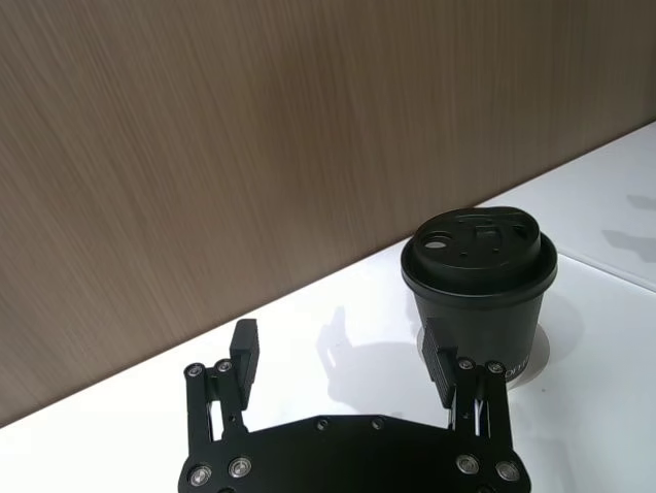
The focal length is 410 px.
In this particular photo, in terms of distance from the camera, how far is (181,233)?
0.34 m

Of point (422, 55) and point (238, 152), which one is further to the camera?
point (422, 55)

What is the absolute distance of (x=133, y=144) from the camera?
0.990ft

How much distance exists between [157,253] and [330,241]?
0.17 metres

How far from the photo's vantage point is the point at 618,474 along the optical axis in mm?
202

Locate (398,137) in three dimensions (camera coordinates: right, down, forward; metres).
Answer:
(0.071, -0.109, 0.409)

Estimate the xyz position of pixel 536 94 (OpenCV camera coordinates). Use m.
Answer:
(0.246, -0.179, 0.476)

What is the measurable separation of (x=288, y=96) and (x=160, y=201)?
5.42 inches

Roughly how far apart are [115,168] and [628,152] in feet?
1.99

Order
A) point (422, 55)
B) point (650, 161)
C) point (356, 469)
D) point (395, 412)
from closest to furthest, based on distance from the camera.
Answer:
1. point (356, 469)
2. point (395, 412)
3. point (422, 55)
4. point (650, 161)

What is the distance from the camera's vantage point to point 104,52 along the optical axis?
27.2 centimetres

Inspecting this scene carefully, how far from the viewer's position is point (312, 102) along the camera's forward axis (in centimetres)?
35.4

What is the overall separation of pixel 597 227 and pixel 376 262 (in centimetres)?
21.6

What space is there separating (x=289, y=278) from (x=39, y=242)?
0.700 feet

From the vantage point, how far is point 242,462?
108 millimetres

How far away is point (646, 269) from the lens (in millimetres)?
327

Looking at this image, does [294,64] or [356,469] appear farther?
[294,64]

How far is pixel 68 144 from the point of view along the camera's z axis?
284 millimetres

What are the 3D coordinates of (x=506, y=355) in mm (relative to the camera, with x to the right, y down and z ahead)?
(110, 67, 248)

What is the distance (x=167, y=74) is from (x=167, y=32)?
0.03 m

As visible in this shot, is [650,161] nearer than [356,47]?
No

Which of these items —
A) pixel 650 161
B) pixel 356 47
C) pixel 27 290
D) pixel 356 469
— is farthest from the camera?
pixel 650 161

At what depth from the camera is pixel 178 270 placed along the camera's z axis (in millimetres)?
356
